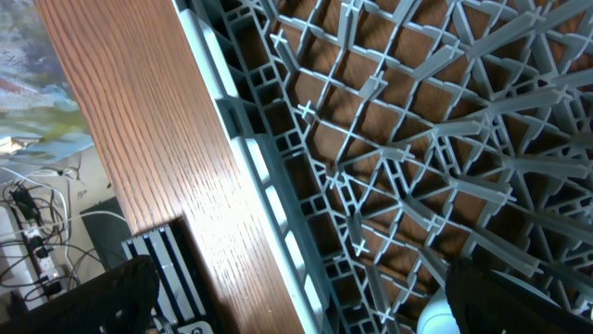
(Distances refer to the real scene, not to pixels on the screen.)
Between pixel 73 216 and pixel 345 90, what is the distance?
1.48m

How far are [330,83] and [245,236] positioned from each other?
182 millimetres

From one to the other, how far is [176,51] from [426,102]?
10.29 inches

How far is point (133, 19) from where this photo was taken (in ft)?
1.05

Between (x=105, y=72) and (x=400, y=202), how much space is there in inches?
13.53

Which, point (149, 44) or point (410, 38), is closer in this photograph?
point (410, 38)

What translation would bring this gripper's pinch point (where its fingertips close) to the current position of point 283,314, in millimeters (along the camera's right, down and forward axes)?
(-16, 128, 237)

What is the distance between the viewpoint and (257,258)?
32.9 cm

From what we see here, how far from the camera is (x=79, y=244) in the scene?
1.32 meters

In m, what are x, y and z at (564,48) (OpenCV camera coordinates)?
(0.235, -0.106, 0.264)

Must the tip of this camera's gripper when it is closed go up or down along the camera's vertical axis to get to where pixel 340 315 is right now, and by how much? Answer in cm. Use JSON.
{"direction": "down", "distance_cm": 11.5}

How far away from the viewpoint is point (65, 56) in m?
0.33

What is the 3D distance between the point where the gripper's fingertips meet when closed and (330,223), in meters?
0.21

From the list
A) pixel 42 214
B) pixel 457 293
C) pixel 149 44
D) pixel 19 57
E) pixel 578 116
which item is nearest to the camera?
pixel 457 293

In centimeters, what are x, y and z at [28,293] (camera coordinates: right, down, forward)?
(-122.9, 57.0, 135.3)

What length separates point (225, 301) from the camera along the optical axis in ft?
1.10

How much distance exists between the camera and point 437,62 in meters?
0.26

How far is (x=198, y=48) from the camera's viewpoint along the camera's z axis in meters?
0.21

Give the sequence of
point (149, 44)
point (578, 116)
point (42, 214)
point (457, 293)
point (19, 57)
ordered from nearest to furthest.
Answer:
1. point (457, 293)
2. point (578, 116)
3. point (149, 44)
4. point (19, 57)
5. point (42, 214)

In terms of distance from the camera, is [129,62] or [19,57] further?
[19,57]

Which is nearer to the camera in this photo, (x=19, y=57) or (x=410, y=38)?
(x=410, y=38)

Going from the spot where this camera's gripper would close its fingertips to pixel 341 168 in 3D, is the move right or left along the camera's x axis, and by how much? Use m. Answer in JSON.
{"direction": "right", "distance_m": 0.042}

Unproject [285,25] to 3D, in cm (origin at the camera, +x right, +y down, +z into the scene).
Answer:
(-1.3, -13.9, 29.2)

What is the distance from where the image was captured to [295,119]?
0.29 meters

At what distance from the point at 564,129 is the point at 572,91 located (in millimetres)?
34

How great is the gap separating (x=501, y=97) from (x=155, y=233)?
0.37 metres

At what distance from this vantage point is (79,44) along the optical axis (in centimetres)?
33.1
